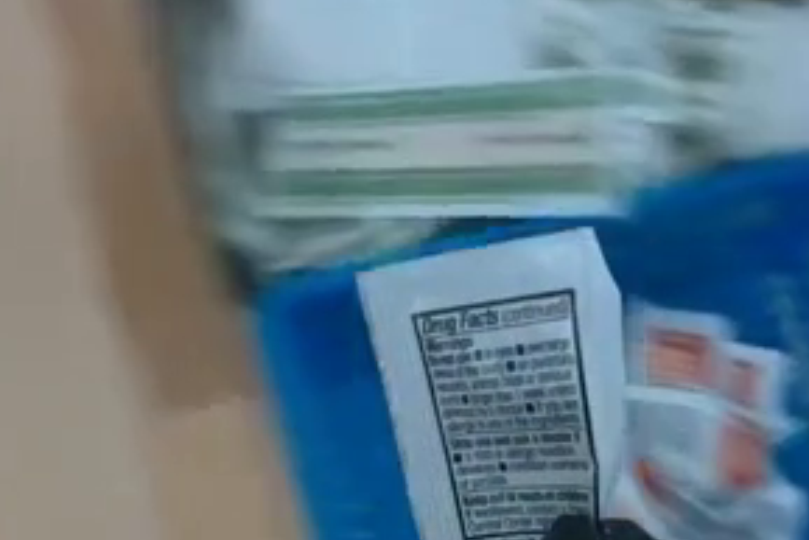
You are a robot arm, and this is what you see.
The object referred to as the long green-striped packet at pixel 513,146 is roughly 9.6 centimetres long.
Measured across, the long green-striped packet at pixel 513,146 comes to 3.1 centimetres.
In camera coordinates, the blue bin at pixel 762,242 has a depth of 25.0 centimetres.
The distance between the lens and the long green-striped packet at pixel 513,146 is 21.3 centimetres.
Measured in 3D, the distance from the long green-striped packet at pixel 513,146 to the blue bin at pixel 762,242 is 7.9 centimetres.
